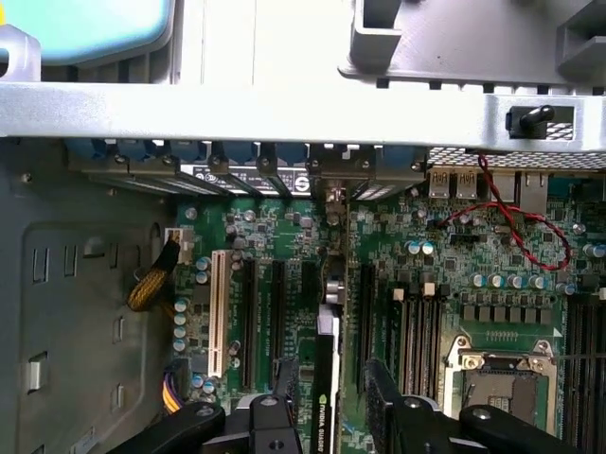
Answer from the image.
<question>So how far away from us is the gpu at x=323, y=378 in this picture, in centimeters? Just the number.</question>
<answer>19.1</answer>
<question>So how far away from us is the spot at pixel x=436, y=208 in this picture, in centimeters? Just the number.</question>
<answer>26.0</answer>
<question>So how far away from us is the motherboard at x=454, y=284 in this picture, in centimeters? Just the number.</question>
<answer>26.0</answer>
